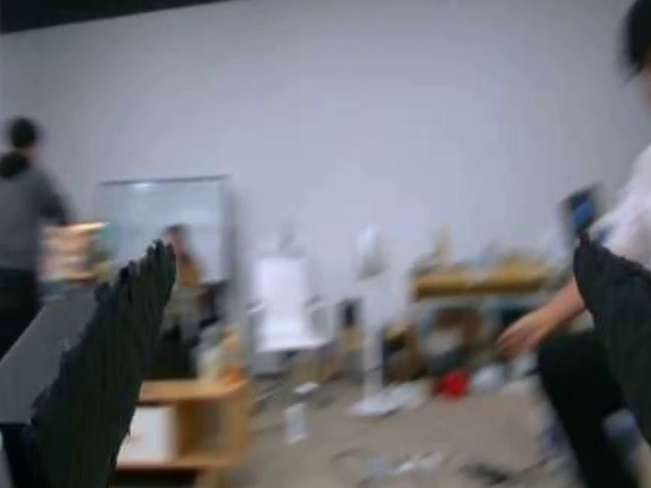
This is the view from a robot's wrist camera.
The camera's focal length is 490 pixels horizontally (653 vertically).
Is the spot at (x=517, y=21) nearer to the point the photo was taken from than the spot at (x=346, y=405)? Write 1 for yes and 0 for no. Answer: 0
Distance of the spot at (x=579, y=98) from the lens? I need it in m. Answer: Approx. 4.89 m
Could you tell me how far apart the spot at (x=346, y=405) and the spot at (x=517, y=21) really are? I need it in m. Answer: Approx. 3.45 m
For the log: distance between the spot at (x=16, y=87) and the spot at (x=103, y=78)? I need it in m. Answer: Approx. 1.01 m
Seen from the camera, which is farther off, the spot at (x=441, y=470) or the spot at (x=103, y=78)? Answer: The spot at (x=103, y=78)
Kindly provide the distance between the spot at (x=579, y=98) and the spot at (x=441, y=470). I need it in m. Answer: Approx. 3.72 m
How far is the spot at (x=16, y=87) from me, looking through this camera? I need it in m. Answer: Approx. 5.62 m
